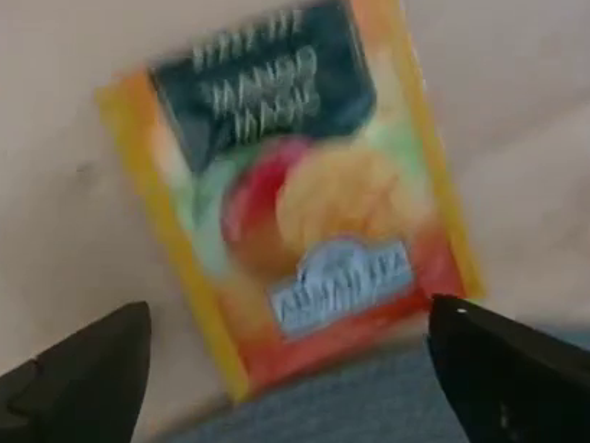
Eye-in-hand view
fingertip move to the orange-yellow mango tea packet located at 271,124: Left: 4 mm; up: 42 mm; forward: 3 mm.
